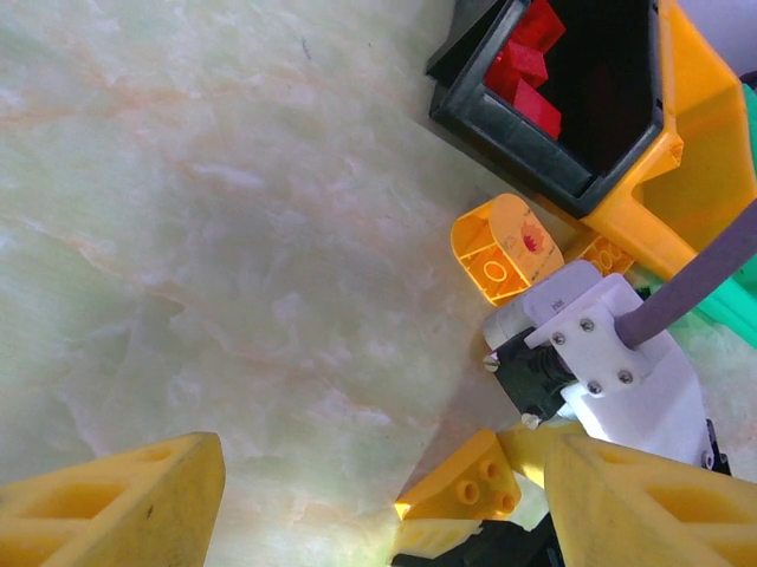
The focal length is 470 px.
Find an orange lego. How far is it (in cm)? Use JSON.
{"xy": [503, 247], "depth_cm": 23.7}
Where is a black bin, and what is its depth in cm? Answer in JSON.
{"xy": [610, 40], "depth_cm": 32.1}
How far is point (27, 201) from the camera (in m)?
0.16
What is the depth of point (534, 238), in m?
0.25
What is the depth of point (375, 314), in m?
0.22
